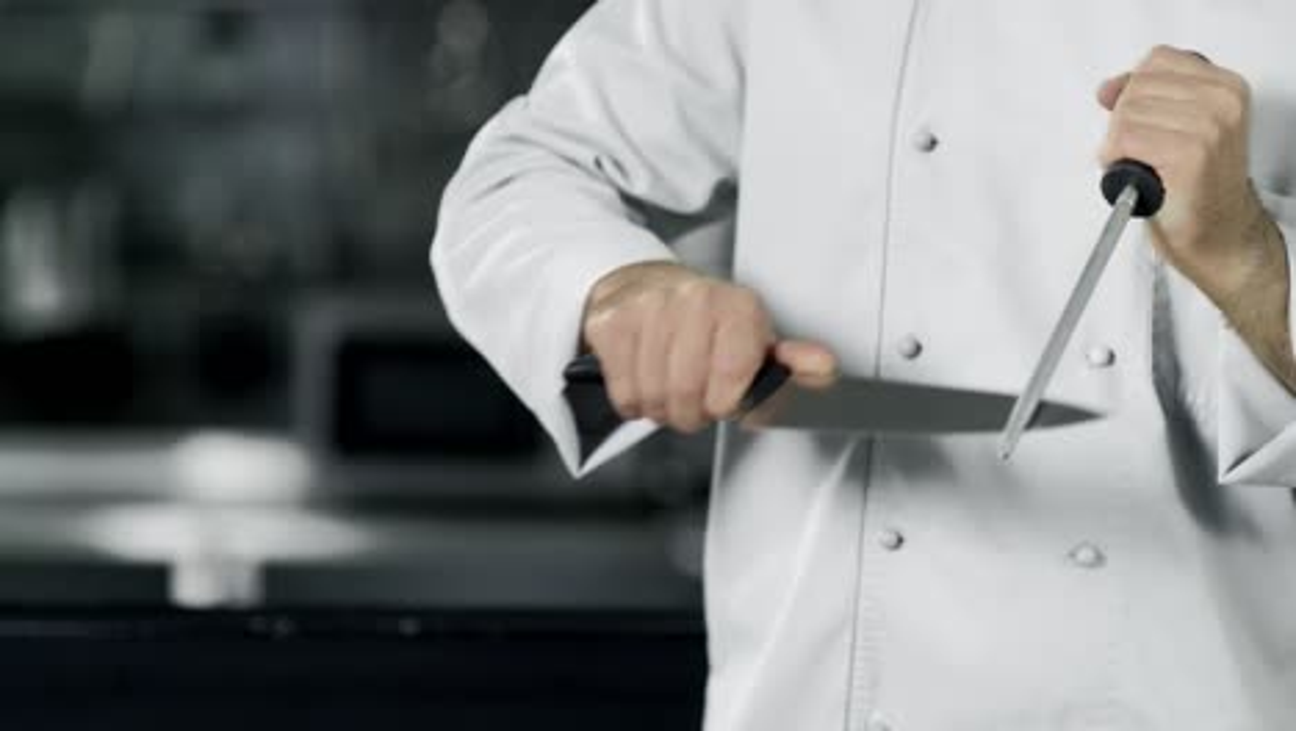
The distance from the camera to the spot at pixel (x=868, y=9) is 2.29 m.
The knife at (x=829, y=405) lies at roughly 2.16 m from the camera.
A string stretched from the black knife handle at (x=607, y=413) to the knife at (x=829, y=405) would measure 0.15 m.
